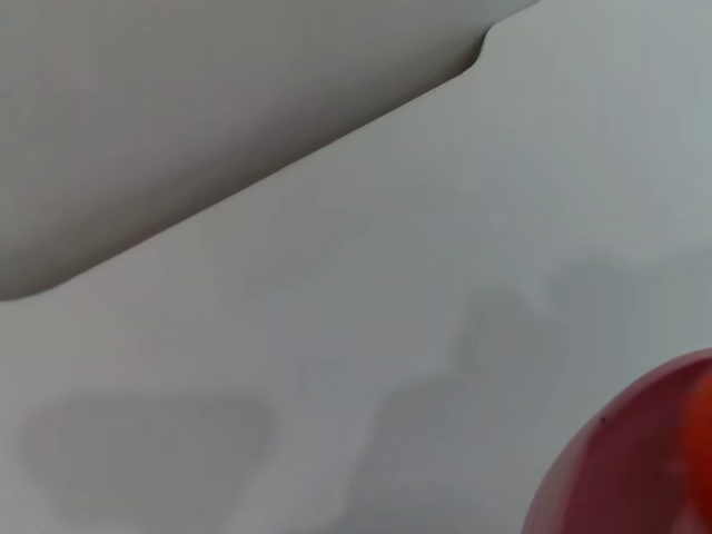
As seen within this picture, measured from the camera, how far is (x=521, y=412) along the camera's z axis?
31.8 centimetres

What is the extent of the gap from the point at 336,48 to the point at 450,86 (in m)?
0.091

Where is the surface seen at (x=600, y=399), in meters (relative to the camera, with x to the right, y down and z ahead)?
(0.120, 0.062, 0.326)

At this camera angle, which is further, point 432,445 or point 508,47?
point 508,47

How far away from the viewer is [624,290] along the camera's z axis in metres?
0.364

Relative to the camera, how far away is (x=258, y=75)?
36.2 cm

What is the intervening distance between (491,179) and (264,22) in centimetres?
15.6

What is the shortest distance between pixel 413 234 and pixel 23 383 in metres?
0.203

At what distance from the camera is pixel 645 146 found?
0.428 meters

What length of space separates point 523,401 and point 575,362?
0.037 metres

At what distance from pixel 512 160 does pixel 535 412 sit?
161 millimetres

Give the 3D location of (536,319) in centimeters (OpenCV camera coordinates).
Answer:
(9.6, 2.6, 34.7)

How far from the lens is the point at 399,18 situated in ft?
1.339

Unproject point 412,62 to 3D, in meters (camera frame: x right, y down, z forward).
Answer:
(0.042, -0.137, 0.448)

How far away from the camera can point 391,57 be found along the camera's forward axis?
0.429m

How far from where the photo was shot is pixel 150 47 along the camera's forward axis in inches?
12.03

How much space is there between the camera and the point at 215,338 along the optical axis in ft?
1.056

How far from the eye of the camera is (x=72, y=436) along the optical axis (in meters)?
0.289

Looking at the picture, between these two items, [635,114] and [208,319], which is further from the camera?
[635,114]

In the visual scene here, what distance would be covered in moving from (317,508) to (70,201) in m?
0.189
